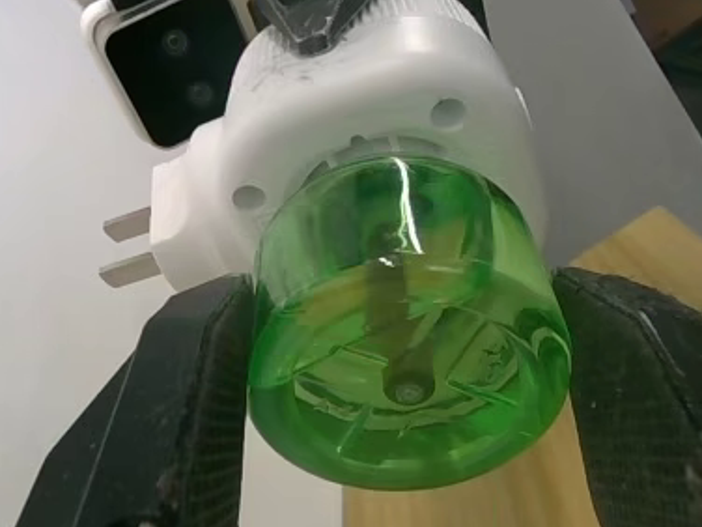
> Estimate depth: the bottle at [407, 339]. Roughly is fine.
4 inches
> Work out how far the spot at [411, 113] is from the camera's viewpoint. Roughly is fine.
4 inches
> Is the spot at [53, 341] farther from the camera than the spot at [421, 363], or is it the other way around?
the spot at [53, 341]
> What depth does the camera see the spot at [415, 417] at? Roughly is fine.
4 inches
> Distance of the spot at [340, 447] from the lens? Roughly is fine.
4 inches
